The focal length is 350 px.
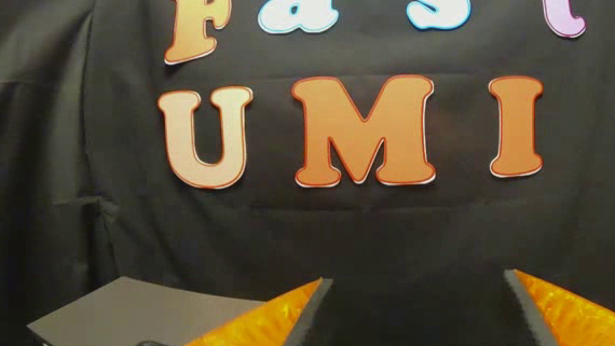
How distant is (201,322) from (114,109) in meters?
0.924

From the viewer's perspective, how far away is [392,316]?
3.145ft

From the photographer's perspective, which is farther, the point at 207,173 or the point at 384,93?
the point at 207,173

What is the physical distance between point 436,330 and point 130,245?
105.6cm

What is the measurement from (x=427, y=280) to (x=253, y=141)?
2.192 feet

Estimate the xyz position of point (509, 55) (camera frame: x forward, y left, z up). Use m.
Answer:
(0.838, -0.564, 0.389)

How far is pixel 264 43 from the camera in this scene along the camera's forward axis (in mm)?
985

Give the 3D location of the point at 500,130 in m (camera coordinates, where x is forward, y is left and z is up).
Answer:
(0.858, -0.522, 0.129)

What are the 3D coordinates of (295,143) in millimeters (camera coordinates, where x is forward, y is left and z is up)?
(973, 36, 90)

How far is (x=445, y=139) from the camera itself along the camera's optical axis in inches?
35.03

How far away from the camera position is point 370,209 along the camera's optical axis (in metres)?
0.946

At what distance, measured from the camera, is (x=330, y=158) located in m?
0.958

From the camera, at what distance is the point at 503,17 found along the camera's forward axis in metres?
0.833

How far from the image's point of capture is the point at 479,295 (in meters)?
0.906

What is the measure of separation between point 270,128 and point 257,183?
0.180 meters

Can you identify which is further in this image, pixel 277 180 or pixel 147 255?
pixel 147 255

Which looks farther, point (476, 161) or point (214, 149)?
point (214, 149)

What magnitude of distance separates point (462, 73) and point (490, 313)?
838 millimetres

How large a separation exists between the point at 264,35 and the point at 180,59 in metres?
0.299

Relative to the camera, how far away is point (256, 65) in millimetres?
990

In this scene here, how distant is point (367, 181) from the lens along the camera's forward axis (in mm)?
942
